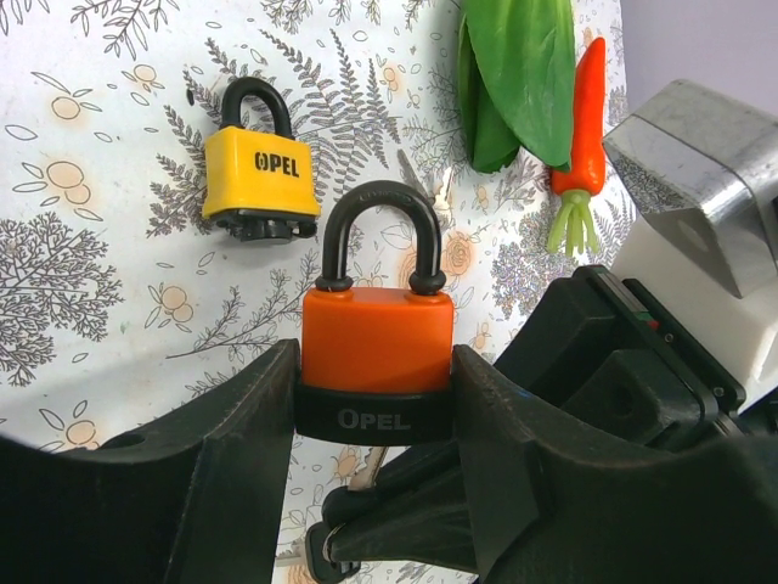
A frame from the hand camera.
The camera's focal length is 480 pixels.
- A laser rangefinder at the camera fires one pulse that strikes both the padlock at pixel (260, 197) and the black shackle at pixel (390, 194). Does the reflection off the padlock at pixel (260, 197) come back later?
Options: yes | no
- yes
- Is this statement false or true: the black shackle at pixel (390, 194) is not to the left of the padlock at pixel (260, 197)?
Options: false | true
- true
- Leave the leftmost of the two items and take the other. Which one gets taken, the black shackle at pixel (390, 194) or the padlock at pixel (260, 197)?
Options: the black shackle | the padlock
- the black shackle
